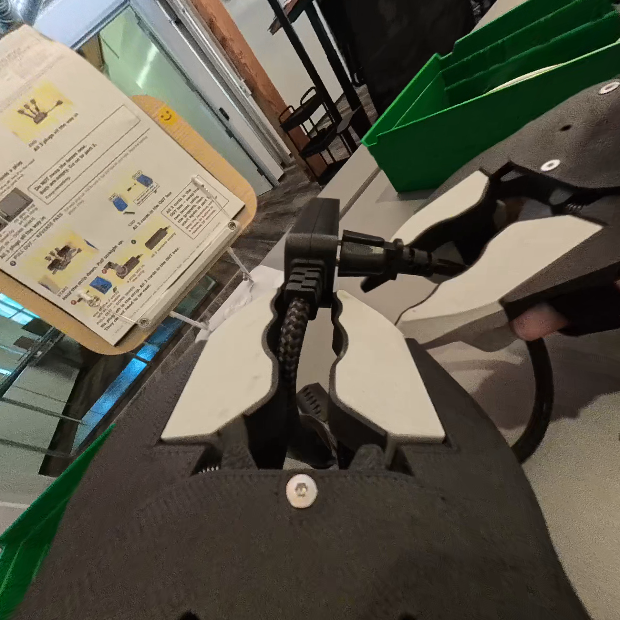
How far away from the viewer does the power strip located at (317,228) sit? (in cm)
12.5 cm
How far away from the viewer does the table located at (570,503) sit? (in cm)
14.2 cm
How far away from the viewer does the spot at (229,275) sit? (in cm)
301.1 cm
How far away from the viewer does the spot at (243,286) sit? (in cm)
58.9 cm
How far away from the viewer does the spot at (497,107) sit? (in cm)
25.0 cm
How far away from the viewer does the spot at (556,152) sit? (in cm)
11.6 cm
